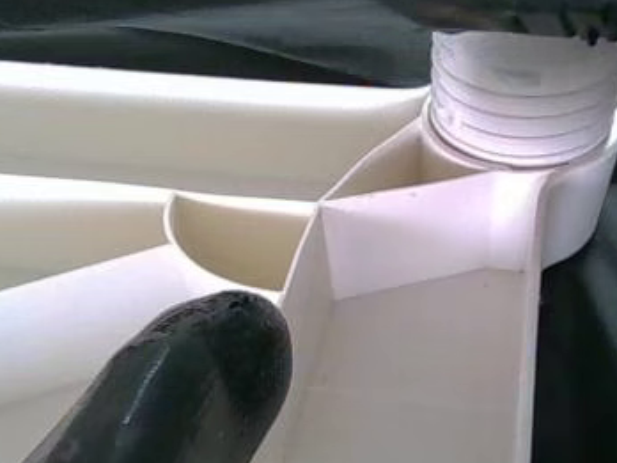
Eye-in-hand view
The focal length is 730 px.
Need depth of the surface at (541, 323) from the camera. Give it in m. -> 0.20 m.
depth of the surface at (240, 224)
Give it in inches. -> 8 in.
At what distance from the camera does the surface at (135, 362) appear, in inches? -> 3 in.
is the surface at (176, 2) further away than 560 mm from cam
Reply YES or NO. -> NO.
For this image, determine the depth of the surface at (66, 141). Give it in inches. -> 10 in.
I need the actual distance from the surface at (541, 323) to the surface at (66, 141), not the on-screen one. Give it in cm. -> 17 cm.
